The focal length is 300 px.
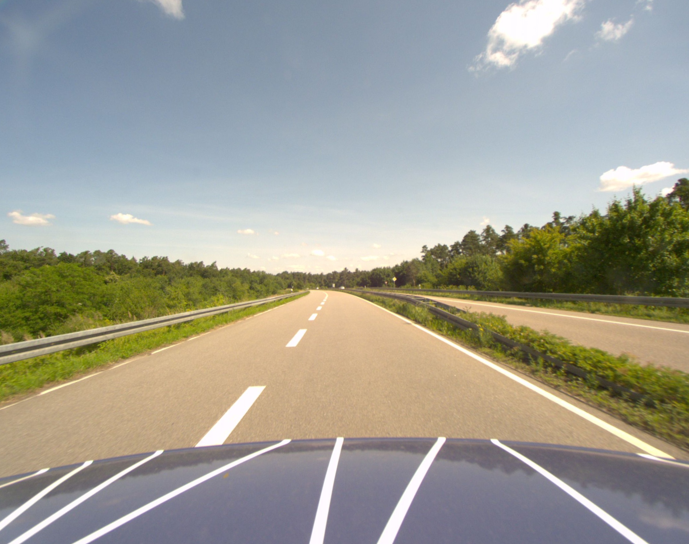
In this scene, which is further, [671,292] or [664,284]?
[671,292]

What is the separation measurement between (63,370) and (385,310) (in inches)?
582

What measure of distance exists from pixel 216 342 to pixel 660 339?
40.1 ft

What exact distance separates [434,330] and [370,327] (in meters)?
2.59

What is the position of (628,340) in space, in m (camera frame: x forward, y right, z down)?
(7.58, 7.12, 1.72)

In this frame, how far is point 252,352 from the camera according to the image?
25.2 ft

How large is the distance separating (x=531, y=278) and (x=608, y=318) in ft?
35.6

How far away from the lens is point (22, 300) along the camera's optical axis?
33370 mm

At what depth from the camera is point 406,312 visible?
48.3 feet

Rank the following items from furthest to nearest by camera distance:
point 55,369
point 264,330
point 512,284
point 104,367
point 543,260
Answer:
point 512,284 → point 543,260 → point 264,330 → point 104,367 → point 55,369

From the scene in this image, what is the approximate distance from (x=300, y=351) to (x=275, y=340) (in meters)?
2.06

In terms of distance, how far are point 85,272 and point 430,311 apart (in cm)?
4553

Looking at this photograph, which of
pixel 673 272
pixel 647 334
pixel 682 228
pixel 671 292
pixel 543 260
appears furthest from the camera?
pixel 543 260

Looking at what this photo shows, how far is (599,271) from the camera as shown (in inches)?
626

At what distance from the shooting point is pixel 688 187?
47446 mm

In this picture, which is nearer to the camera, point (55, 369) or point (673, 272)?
point (55, 369)

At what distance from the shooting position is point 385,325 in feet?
38.8

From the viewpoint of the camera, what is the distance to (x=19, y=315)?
32.6m

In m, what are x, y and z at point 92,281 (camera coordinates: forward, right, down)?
(40.66, -34.55, 1.32)

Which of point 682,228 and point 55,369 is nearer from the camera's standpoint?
point 55,369

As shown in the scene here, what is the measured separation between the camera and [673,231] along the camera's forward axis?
48.8ft

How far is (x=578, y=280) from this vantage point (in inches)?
685

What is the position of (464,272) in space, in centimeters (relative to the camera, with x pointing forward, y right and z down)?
(6340, 2501, 27)
